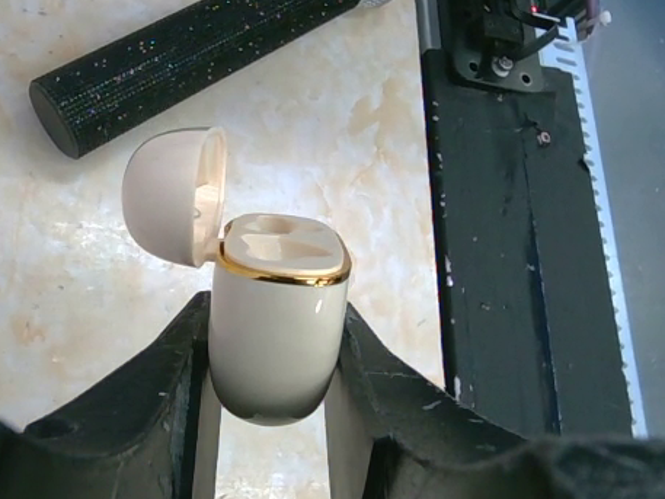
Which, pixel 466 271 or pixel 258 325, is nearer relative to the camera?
pixel 258 325

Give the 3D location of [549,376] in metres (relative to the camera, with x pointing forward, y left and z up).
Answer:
(0.366, -0.120, -0.070)

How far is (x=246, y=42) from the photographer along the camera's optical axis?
0.308 meters

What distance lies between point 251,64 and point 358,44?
0.243 feet

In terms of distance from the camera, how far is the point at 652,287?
42.2 cm

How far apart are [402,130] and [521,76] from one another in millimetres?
102

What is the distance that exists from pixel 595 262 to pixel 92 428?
38.3 cm

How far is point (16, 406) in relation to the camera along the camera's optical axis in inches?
9.72

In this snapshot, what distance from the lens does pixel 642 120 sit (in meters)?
0.467

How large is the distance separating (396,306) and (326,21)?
16.1cm

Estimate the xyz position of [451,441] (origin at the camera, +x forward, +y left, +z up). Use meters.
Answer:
(0.073, -0.013, -0.022)

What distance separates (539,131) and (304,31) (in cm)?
17.2

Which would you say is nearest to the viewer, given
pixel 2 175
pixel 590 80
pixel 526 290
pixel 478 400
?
pixel 2 175

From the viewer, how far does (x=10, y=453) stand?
0.124 ft

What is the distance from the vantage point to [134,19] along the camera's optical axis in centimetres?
31.8

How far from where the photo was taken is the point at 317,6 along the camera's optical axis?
32.9 cm

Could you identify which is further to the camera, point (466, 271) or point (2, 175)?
point (466, 271)

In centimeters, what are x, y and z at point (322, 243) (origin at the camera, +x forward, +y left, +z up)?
(10.4, 0.2, 0.1)

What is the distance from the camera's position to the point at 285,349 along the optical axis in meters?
0.095

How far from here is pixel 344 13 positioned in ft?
1.249

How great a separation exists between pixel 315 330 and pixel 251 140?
0.246m

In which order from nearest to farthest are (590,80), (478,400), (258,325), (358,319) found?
(258,325) < (358,319) < (478,400) < (590,80)

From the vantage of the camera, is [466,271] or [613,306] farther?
[613,306]
